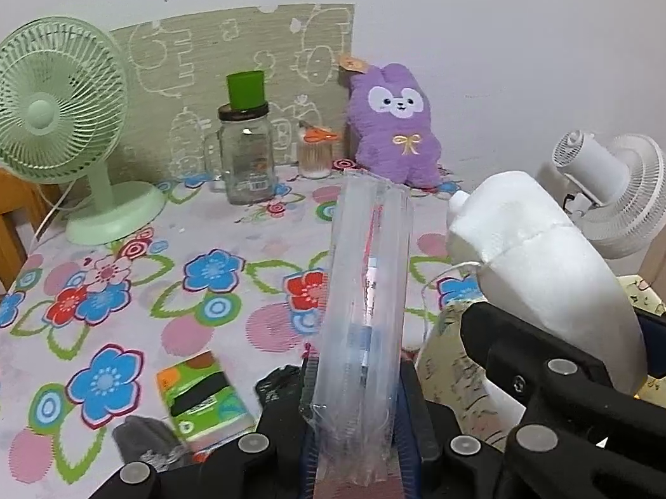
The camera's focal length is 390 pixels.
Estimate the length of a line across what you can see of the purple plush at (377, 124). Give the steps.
True size ≈ 13.7 cm
Opposite edges: (345, 126), (431, 121)
Size in pixels = √((431 - 345)² + (126 - 121)²) = 86 px
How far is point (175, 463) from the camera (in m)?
0.212
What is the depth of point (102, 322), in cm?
35.4
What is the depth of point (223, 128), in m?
0.490
